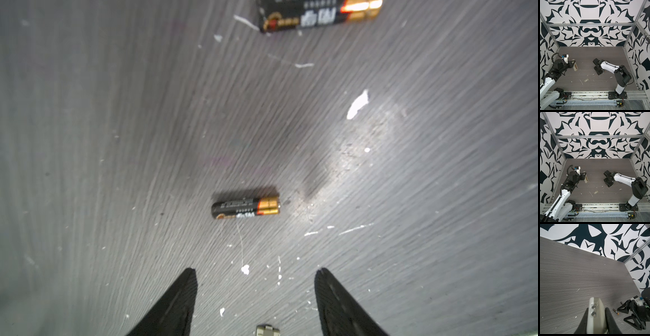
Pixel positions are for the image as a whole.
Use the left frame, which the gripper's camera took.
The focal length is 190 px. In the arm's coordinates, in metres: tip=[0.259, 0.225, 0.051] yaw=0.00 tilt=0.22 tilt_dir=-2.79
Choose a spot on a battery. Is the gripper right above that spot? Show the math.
Battery: at (246, 207)
Spot straight below the gripper: (266, 218)
Gap right in the picture: about -0.011 m
Gap up in the picture: about 0.016 m
Picture right, in the arm's axes = (cos(yaw), sin(yaw)) = (cos(0.00), sin(0.00)) = (1.000, 0.000)
Picture up, in the arm's axes = (-sin(yaw), cos(yaw)) = (0.000, 1.000)
Move = gap right * picture right + gap up * picture up = -0.011 * (1.000, 0.000) + 0.016 * (0.000, 1.000) = (-0.011, 0.016) m
Goal = tip + move = (0.259, 0.225) + (-0.011, 0.016) = (0.248, 0.241) m
Distance to move = sqrt((-0.011)^2 + 0.016^2) = 0.019 m
Lined up (within 0.02 m)? 0.019 < 0.02, so yes
